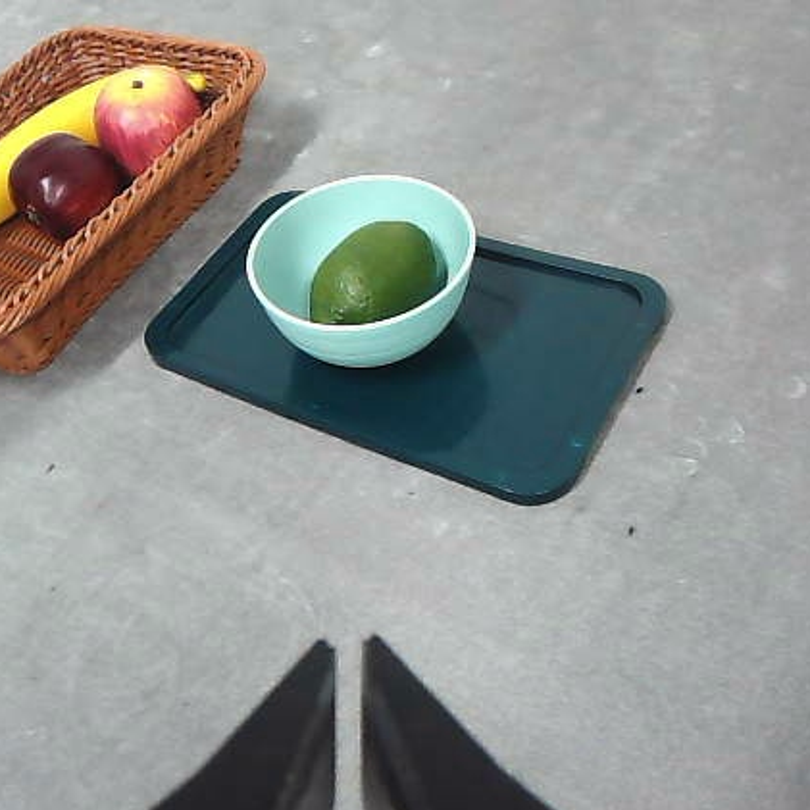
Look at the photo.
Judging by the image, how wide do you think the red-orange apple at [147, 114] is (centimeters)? 6.9 cm.
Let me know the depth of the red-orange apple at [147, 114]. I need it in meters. 0.545 m.
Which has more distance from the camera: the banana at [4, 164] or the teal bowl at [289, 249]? The banana.
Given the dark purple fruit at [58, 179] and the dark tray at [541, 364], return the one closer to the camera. The dark tray.
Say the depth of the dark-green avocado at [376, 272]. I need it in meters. 0.444 m.
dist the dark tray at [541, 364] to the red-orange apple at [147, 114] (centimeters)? 29.4 cm.
